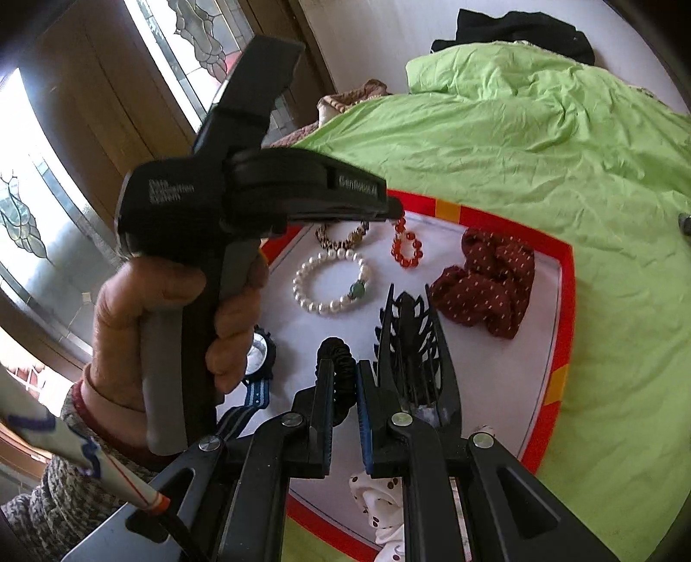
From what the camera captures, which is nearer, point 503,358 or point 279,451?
point 279,451

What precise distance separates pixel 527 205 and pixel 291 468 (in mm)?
319

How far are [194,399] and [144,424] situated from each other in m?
0.035

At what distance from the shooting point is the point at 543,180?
0.246 meters

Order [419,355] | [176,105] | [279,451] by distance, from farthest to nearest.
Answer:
[176,105] > [419,355] > [279,451]

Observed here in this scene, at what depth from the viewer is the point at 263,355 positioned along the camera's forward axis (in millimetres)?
189

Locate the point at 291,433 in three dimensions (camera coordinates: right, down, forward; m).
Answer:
(-0.015, 0.040, 0.071)

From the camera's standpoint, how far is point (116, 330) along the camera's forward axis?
0.291 feet

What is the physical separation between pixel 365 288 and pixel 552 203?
24.8 centimetres

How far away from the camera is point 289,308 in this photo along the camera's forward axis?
0.739ft

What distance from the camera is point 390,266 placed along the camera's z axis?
22.3 centimetres

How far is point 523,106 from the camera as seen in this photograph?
26.8 centimetres

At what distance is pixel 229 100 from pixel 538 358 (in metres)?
0.228

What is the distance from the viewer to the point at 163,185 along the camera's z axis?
0.068 m

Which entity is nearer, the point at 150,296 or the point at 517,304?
the point at 150,296

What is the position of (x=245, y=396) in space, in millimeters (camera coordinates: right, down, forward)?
(-75, 76, 188)

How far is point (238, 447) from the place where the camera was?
0.068 meters

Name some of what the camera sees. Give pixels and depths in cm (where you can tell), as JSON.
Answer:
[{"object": "leopard scrunchie", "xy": [341, 236], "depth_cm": 25.8}, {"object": "blue-strapped watch", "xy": [259, 350], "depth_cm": 19.3}, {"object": "red-rimmed tray", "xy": [566, 294], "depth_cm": 15.2}, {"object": "red bead bracelet", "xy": [406, 249]}, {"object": "dark red dotted scrunchie", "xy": [488, 285], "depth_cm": 15.8}, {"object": "black coiled hair tie", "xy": [341, 368]}]
